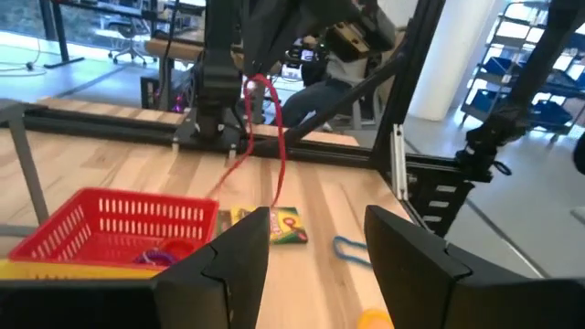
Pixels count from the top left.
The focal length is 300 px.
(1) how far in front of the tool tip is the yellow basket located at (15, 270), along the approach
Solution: 91 mm.
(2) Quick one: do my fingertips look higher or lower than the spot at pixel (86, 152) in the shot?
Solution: Lower.
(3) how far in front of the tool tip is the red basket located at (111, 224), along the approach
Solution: 202 mm.
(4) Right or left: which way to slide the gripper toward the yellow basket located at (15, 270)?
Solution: Left.
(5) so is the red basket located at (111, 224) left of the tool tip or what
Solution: Yep.
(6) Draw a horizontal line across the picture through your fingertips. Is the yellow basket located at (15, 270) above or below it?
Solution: Below.
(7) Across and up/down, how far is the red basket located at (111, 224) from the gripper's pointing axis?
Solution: Left: 225 mm / down: 124 mm.
